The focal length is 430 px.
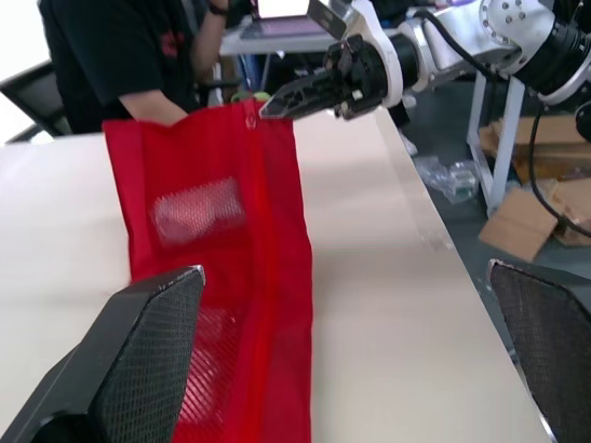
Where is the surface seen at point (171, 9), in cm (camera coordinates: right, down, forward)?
(-30.5, -52.3, 106.7)

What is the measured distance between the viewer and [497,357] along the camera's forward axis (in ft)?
0.997

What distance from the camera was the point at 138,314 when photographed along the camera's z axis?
0.228 ft

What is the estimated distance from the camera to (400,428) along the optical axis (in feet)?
0.881

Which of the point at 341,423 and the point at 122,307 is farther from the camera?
the point at 341,423

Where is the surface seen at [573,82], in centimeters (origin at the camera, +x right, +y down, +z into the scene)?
(23.7, -11.8, 35.4)

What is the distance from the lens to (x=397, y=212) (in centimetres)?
45.2

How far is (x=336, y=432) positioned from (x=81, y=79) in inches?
37.77

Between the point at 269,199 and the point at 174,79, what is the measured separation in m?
0.798

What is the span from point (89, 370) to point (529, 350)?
0.081 meters

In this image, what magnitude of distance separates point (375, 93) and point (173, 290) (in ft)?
1.031

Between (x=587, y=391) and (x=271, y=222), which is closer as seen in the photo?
(x=587, y=391)

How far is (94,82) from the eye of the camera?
2.987 feet

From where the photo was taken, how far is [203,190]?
0.376 m

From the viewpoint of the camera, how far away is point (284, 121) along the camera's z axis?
0.362m

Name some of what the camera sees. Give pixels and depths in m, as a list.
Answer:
- red pouch (265, 246): 0.365 m

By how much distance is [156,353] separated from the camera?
0.073 m
